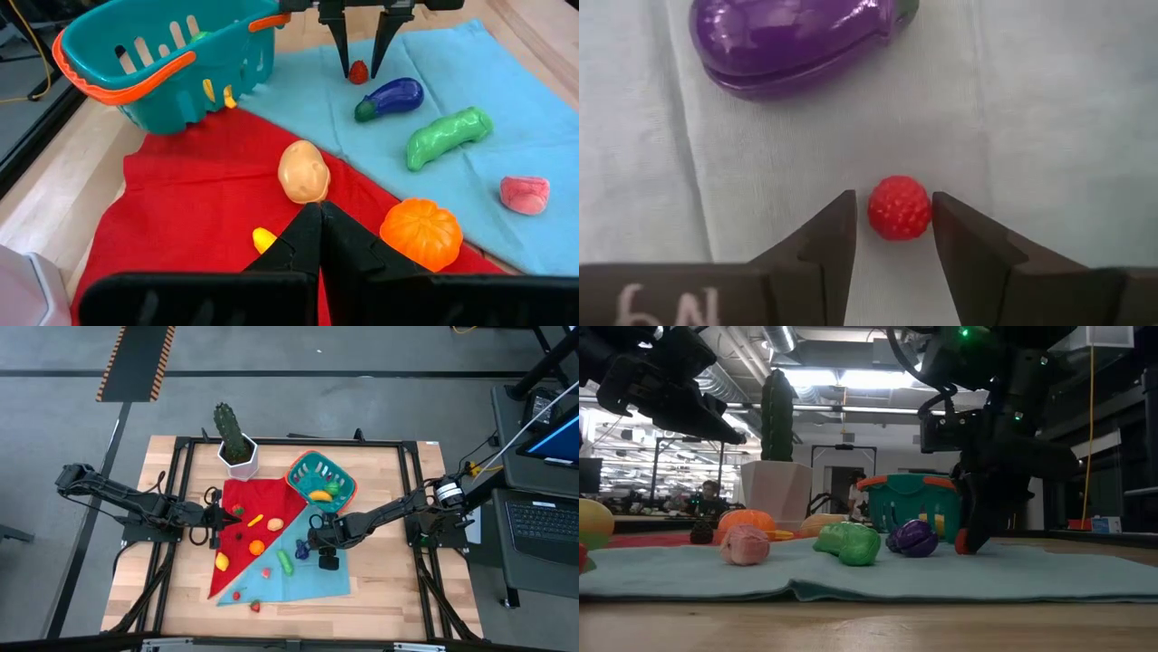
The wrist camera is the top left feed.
How much is the width of the green cucumber @ x=448, y=136? In cm, please. Digits only.

3.0

How far from the camera would you say the green cucumber @ x=448, y=136 is? In cm, please. Digits only.

25.2

